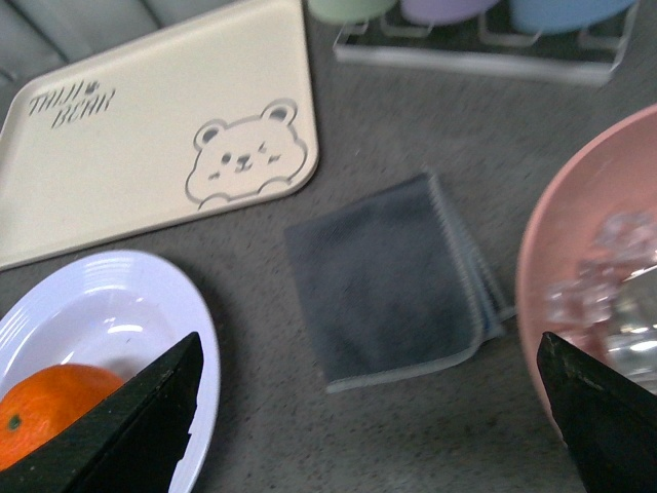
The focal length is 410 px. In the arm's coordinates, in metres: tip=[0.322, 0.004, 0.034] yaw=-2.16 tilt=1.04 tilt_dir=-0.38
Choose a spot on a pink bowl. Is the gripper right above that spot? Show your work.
Pink bowl: pixel (608, 179)
Going straight down, the gripper lands at: (434, 413)
Offset right in the image ≈ 0.097 m
Offset up in the image ≈ 0.091 m
Image right, in the arm's axes = (cos(yaw), sin(yaw)) = (cos(-2.16), sin(-2.16)) = (-0.556, -0.831)
Image up, in the arm's axes = (-sin(yaw), cos(yaw)) = (0.831, -0.556)
Move = offset right × image right + offset up × image up = 0.097 × (-0.556, -0.831) + 0.091 × (0.831, -0.556) = (0.022, -0.131) m
Goal = tip + move = (0.322, 0.004) + (0.022, -0.131) = (0.344, -0.127) m
Length of the move = √(0.022² + (-0.131)²) = 0.133 m
Lined up (within 0.02 m)? 0.133 ≥ 0.02, so no
